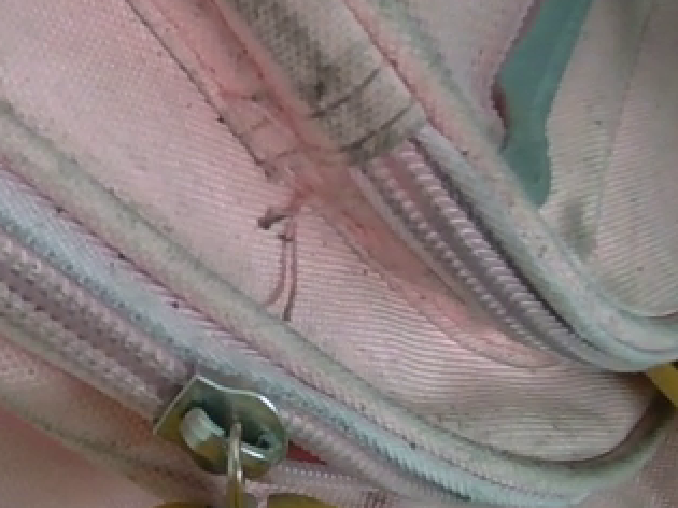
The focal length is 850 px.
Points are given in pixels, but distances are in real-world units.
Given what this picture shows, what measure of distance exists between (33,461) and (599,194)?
0.272 ft

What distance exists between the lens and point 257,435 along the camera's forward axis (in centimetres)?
8.3

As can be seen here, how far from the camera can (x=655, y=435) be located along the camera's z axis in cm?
13.2

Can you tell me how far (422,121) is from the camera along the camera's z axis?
89mm

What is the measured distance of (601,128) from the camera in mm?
125

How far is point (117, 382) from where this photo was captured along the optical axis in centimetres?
7.8

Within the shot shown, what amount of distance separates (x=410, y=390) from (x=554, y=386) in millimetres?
24

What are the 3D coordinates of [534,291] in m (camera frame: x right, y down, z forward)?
(0.022, 0.004, 0.102)

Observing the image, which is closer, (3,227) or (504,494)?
(3,227)

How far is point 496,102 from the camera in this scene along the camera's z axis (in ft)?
0.369

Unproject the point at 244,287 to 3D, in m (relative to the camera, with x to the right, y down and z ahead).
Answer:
(-0.010, 0.003, 0.087)

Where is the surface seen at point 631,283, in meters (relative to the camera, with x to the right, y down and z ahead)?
(0.039, 0.004, 0.118)

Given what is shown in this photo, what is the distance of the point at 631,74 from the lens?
0.131 meters

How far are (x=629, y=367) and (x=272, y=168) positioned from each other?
0.054m

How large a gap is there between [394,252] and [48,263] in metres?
0.041

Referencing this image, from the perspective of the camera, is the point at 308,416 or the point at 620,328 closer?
the point at 308,416

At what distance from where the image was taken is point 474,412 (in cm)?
10.7

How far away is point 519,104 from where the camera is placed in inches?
4.46

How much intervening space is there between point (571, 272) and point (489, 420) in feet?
0.069

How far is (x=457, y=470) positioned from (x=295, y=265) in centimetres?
3.2
